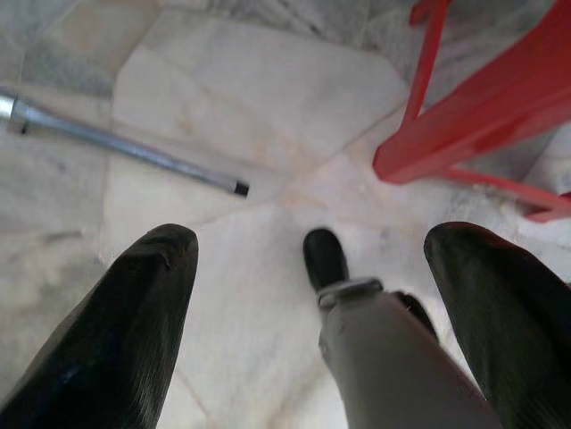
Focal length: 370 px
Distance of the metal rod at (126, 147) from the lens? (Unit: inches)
18.2 inches
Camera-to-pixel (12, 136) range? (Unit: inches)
24.8 inches
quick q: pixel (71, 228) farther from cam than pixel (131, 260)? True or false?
True
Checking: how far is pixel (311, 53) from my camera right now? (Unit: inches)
25.4 inches
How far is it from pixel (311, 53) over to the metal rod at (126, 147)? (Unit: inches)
14.5 inches
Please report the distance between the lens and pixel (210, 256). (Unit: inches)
25.0 inches
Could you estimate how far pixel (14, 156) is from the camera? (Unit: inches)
24.9 inches
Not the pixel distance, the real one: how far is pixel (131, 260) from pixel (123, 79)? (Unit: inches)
26.6 inches
